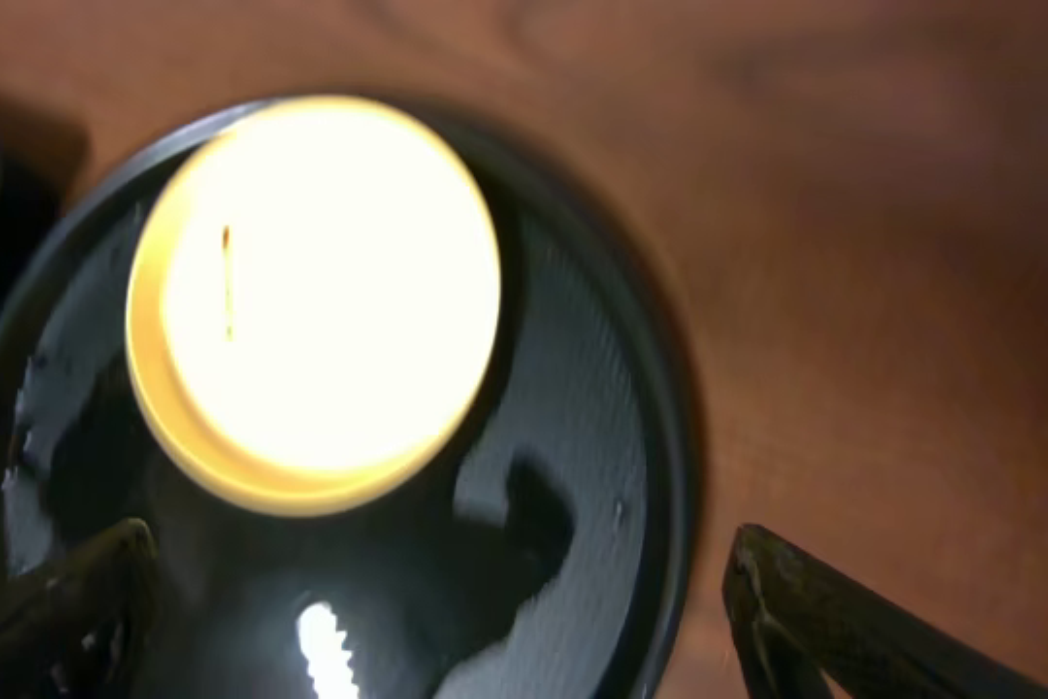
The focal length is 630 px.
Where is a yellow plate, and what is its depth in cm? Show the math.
Location: (311, 323)
Edges: (295, 515), (330, 95)
Span in the image = sqrt((330 - 295)**2 + (515 - 95)**2) = 421 px
Actual span ~ 19.5 cm
Depth = focal length * actual span / span in the image = 630 * 19.5 / 421 = 29.2 cm
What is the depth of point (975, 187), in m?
0.24
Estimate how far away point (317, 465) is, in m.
0.29
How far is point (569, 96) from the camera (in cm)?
29.0
